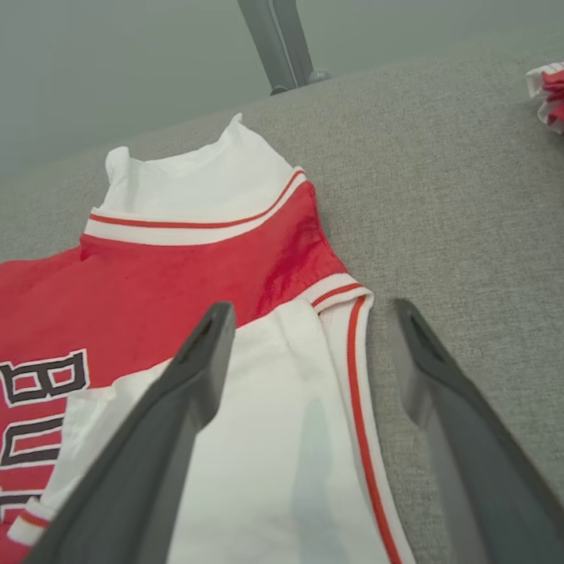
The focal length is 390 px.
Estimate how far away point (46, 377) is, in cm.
20.5
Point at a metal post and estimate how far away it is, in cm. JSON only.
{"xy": [276, 40], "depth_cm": 57.1}
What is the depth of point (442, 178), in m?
0.214
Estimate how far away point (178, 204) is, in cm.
25.2
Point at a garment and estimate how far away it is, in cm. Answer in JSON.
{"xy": [171, 266], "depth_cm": 22.1}
